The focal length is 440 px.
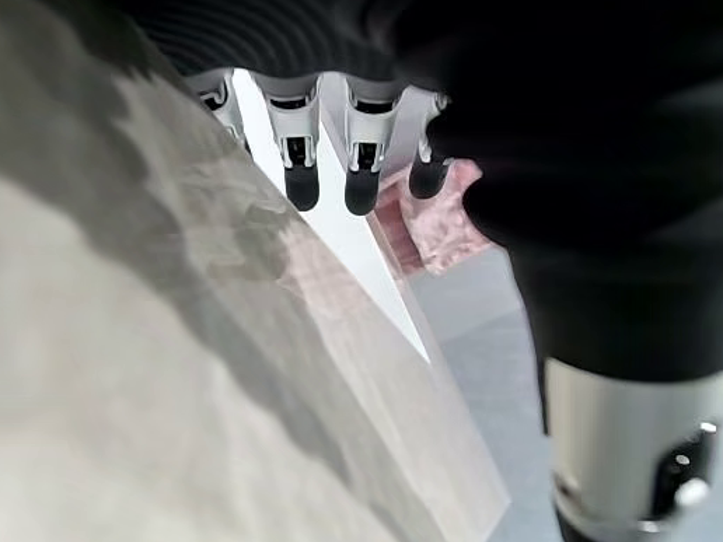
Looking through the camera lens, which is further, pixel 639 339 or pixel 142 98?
pixel 142 98

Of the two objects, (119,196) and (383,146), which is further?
(383,146)

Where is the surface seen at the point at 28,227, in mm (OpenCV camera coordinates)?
(-51, -7, 66)

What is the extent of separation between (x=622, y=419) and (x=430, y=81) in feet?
0.212

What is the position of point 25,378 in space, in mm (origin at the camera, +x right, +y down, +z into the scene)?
(-47, 15, 59)

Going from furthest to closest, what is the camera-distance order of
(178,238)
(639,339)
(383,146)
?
(383,146) → (178,238) → (639,339)

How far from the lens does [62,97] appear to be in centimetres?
7.9

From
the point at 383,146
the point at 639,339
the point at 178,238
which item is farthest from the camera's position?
the point at 383,146

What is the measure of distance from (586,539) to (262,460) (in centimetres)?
7.1

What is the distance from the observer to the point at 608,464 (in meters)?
0.079

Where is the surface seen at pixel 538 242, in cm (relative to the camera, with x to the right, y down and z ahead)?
(2.6, -0.4, 6.5)

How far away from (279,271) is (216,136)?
4.2cm

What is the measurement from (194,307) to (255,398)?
0.028m

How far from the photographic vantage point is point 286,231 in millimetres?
141

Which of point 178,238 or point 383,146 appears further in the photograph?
point 383,146

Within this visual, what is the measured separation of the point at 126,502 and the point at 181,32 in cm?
9.2

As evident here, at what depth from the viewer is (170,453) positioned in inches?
2.99

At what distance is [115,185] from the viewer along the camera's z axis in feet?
0.274

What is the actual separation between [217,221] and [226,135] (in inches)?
1.23

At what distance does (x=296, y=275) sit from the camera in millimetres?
140

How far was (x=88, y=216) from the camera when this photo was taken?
0.076m

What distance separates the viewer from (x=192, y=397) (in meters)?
0.084

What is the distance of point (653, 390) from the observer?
2.75 inches
